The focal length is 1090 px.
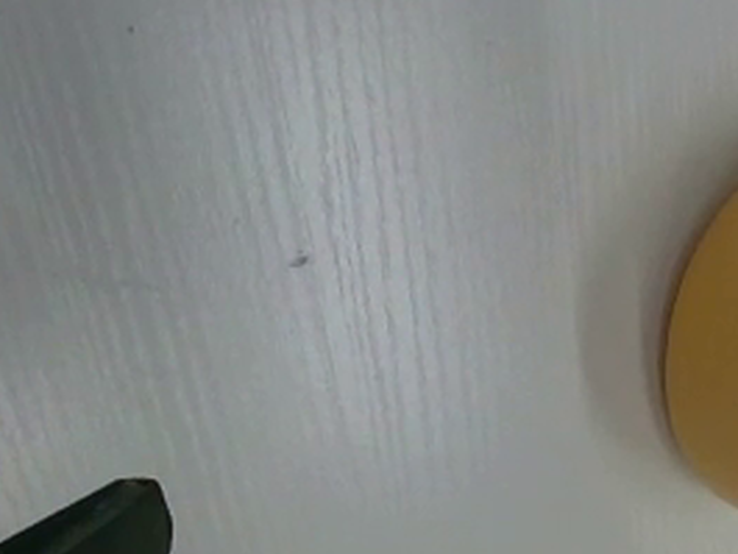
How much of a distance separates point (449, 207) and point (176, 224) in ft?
0.21

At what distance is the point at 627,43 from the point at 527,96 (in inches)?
1.30

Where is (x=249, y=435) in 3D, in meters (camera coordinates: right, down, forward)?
(-0.026, 0.035, 0.241)

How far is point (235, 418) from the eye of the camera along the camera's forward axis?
0.782 feet

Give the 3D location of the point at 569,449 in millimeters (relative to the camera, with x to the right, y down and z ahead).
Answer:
(55, 47, 289)

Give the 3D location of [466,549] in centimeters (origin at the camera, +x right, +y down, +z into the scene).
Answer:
(2.6, 7.1, 27.8)

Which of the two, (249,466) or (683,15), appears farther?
(683,15)

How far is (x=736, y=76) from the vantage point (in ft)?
0.96

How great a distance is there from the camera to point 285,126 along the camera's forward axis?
0.23 meters

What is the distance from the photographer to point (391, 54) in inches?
9.45

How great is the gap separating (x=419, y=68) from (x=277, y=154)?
0.126ft

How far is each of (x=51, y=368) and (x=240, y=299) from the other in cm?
4.1

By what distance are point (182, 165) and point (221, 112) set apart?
13 millimetres

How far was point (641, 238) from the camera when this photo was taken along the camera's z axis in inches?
11.27

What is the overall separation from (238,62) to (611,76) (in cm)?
9.8

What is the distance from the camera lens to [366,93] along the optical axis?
0.24 m

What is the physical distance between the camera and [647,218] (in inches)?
11.26

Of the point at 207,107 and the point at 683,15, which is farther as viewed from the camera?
the point at 683,15

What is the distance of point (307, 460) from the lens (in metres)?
0.25

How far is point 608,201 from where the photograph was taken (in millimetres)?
278
